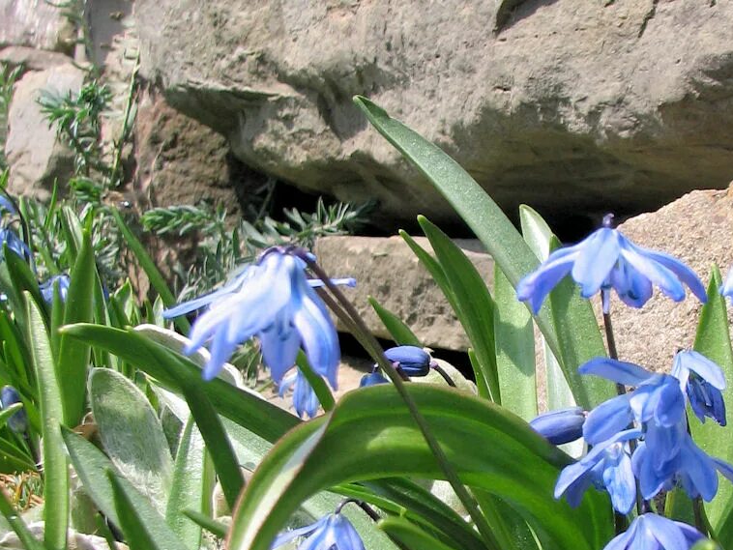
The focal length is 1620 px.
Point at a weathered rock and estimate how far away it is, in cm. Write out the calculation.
Position in the image: (399, 284)
Opposite edges: (318, 240), (466, 337)
Span in pixels = √((466 − 318)² + (337 − 240)²) = 177 px
True span ≈ 8.3 cm
Distance = focal length × true span / span in pixels = 1620 × 8.3 / 177 = 76.0 cm
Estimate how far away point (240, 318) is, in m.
0.270
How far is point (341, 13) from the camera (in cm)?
76.8
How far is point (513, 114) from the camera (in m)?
0.685
